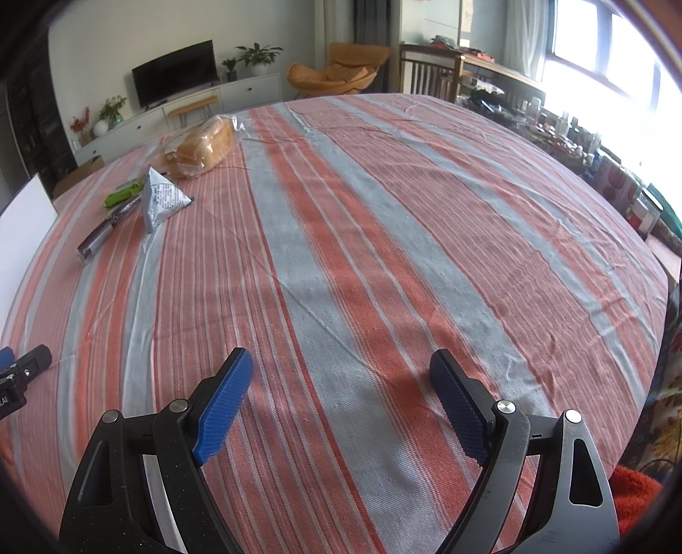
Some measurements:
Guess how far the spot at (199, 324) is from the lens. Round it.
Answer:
about 0.13 metres
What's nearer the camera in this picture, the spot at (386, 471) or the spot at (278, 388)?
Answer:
the spot at (386, 471)
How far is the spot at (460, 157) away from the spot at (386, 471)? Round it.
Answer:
about 0.32 metres
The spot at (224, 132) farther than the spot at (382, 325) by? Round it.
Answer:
about 0.11 metres
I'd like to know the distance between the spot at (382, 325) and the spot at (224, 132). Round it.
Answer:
about 0.26 metres
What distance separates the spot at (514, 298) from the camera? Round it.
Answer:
about 0.14 metres
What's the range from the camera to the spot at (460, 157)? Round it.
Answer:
about 0.27 metres
